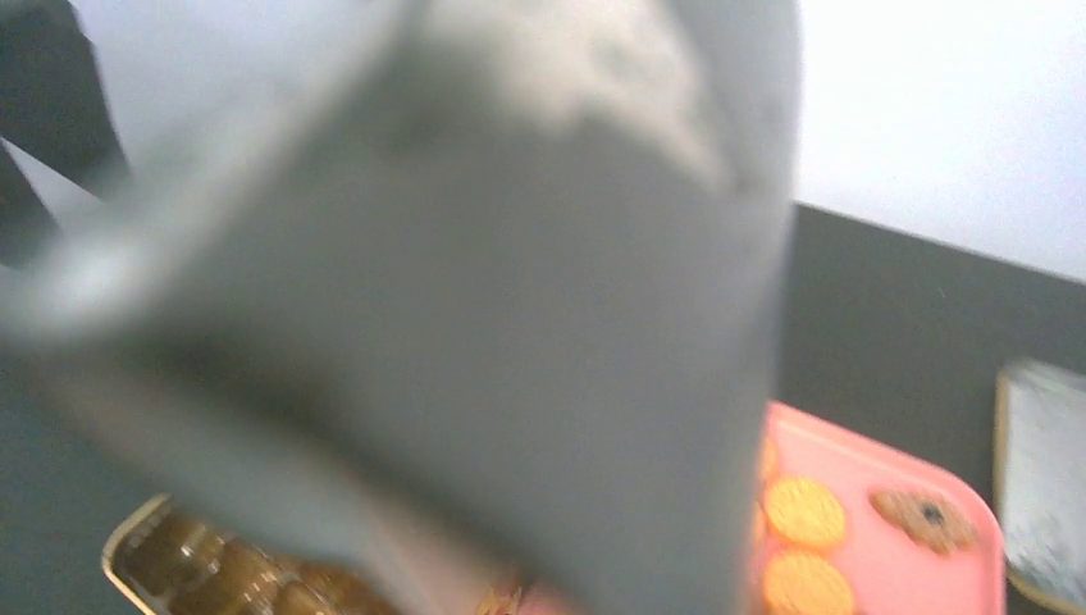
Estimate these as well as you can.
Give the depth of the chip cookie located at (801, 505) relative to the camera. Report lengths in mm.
330 millimeters
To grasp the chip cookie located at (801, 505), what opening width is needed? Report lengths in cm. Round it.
5 centimeters
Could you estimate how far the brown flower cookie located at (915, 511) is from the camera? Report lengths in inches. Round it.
13 inches
